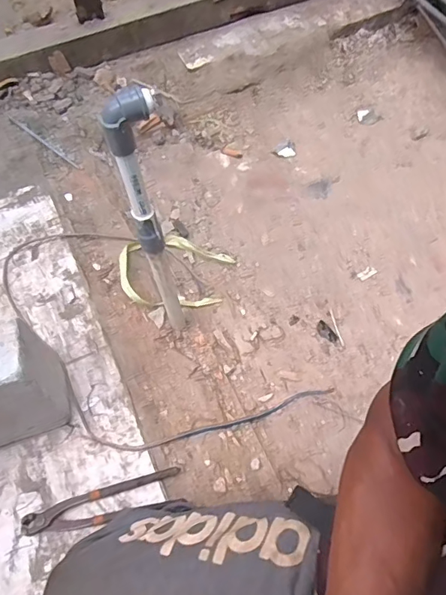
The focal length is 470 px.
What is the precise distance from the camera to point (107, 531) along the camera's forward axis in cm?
56.0

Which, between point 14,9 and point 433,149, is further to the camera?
point 14,9

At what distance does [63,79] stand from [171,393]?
2.687 feet

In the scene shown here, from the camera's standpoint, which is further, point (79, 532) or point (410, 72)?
point (410, 72)

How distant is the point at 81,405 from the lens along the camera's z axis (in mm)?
735

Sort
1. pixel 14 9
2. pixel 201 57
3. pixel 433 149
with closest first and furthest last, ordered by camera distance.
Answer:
pixel 433 149, pixel 201 57, pixel 14 9

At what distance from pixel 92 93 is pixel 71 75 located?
78mm

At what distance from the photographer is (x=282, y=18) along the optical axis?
1223mm

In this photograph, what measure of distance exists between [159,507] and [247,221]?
599 millimetres

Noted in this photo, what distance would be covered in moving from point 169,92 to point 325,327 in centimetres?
70.8

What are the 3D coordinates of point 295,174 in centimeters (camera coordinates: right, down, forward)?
(16.4, -27.6, 104.7)

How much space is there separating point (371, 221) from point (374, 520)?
74.8 cm

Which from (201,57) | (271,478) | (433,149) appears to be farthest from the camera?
(201,57)

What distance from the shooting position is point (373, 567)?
11.92 inches

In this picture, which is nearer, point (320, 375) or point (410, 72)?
point (320, 375)

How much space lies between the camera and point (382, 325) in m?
0.846

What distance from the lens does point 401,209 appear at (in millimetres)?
973

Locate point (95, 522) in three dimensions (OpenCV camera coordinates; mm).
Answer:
(-174, 307, 636)

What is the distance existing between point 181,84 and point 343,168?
17.80 inches

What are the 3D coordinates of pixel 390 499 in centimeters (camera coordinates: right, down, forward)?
(11.5, 13.8, 31.9)

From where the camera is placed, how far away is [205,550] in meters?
0.466

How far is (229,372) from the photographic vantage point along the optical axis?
81.7cm

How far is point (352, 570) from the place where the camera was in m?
0.307
